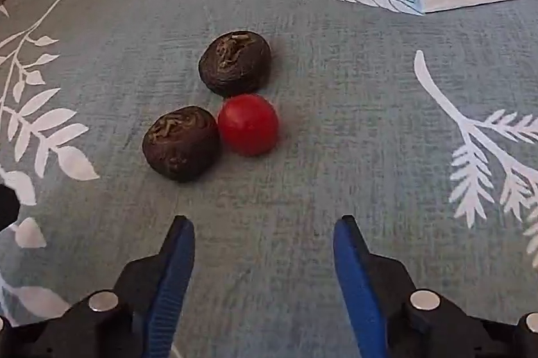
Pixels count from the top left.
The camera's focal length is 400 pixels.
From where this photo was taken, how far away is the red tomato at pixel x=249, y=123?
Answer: 18.1 cm
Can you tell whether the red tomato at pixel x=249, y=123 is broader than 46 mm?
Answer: no
